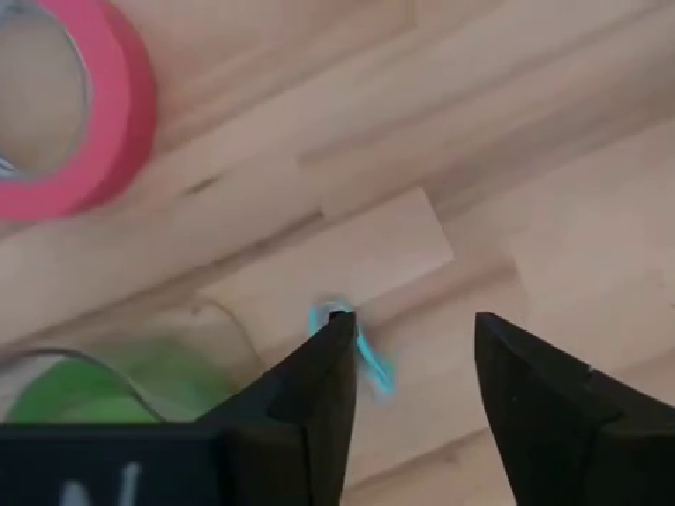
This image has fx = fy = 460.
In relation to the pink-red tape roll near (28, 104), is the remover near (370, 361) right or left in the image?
right
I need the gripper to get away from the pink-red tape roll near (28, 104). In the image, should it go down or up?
down
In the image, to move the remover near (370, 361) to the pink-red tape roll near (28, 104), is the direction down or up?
up
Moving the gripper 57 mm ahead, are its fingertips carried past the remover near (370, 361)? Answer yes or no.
no
